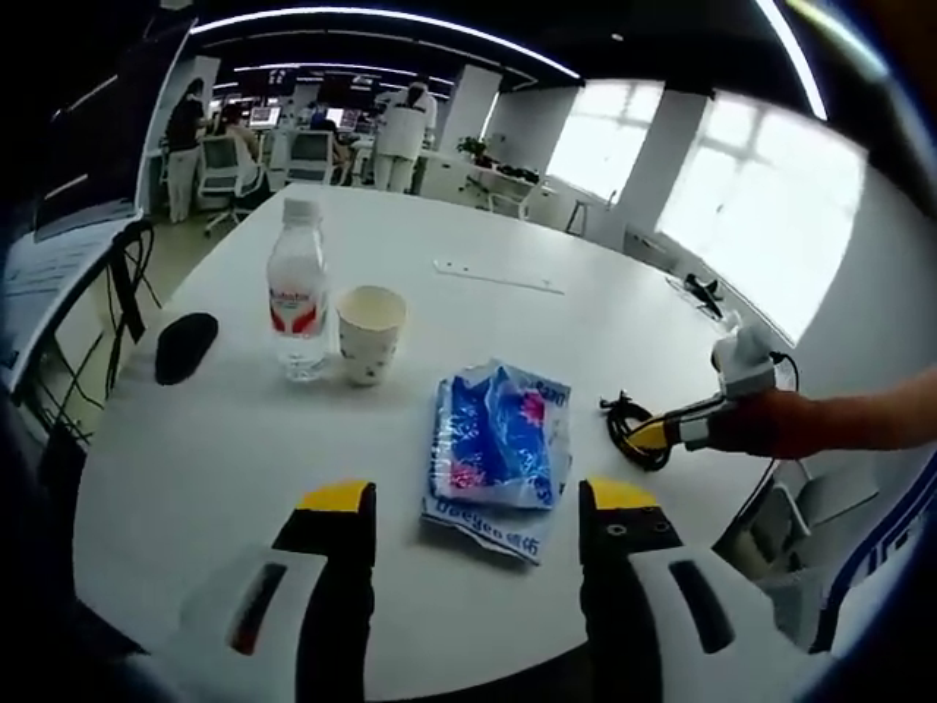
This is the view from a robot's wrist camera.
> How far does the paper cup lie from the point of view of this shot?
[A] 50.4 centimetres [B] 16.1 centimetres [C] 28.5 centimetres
[C] 28.5 centimetres
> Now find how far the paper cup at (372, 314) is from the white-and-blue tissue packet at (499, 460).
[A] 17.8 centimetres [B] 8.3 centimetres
[A] 17.8 centimetres
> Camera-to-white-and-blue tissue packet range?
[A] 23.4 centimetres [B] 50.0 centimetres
[A] 23.4 centimetres
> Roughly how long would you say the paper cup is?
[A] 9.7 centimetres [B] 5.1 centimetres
[A] 9.7 centimetres
